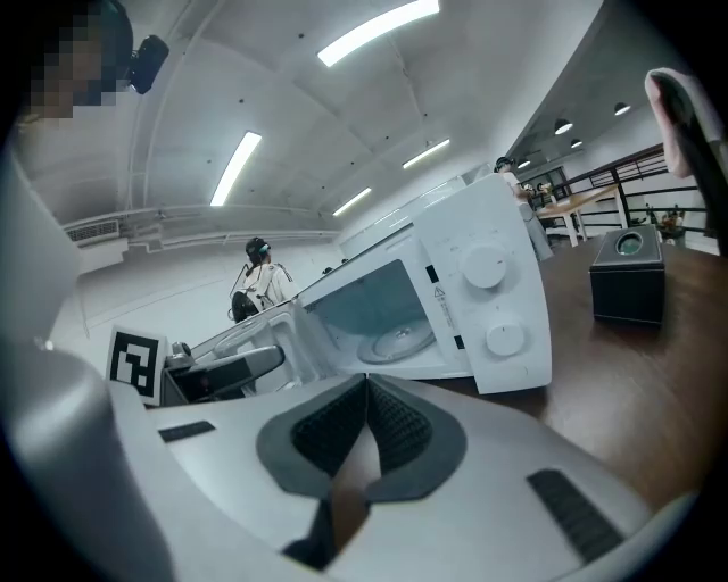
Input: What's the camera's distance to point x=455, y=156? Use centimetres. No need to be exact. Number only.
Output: 378
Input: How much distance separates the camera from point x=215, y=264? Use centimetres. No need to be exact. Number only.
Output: 268
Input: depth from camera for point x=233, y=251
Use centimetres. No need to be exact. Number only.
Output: 306
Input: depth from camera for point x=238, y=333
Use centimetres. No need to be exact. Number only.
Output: 29
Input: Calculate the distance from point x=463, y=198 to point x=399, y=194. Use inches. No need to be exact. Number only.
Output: 217
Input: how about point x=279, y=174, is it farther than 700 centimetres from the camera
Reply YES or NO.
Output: NO
